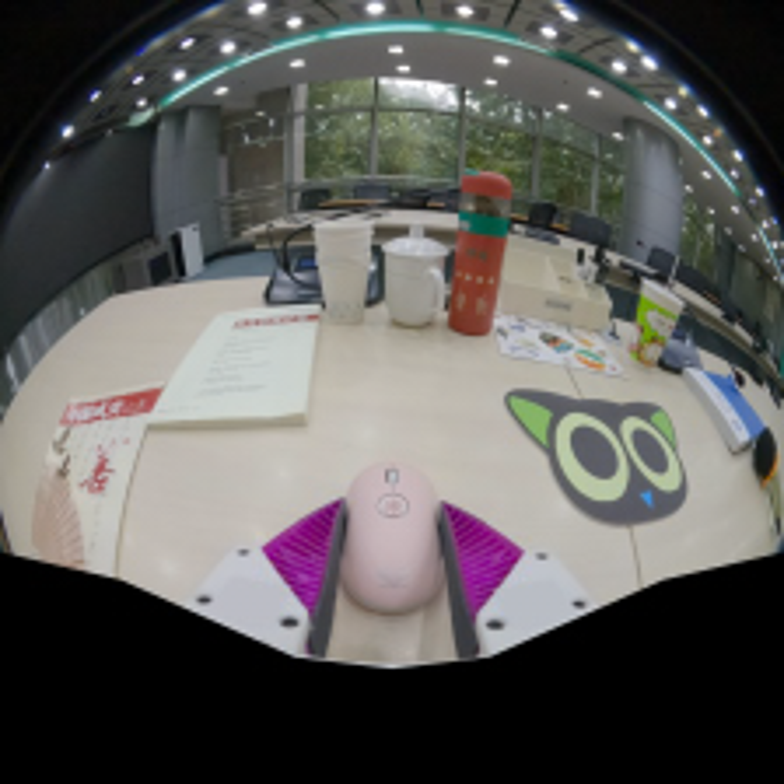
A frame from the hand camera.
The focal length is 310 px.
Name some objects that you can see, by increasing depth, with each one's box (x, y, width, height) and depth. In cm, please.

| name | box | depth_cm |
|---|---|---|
| cat face mouse pad | [508, 388, 178, 137] | 22.6 |
| red bottle | [448, 172, 63, 164] | 30.4 |
| white paper document | [150, 304, 172, 123] | 31.5 |
| white lidded mug | [315, 220, 59, 106] | 34.9 |
| white lidded mug | [382, 224, 66, 102] | 34.9 |
| sticker sheet | [494, 315, 129, 63] | 40.9 |
| beige box | [500, 242, 112, 90] | 44.2 |
| black office chair | [528, 203, 28, 25] | 223.3 |
| black office chair | [570, 210, 42, 38] | 226.3 |
| black office chair | [396, 189, 34, 21] | 231.5 |
| black office chair | [354, 182, 38, 21] | 345.4 |
| black office chair | [298, 189, 34, 21] | 370.1 |

